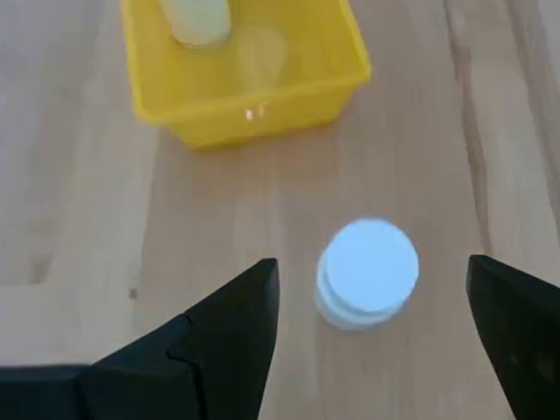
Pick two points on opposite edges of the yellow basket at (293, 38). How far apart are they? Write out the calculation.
Real span ~ 11.3 cm
Edges: (128, 57), (357, 29)
Span in the image = sqrt((357 - 128)**2 + (57 - 29)**2) = 231 px
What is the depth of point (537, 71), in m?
0.291
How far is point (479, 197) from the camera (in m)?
0.253
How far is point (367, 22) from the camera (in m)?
0.296
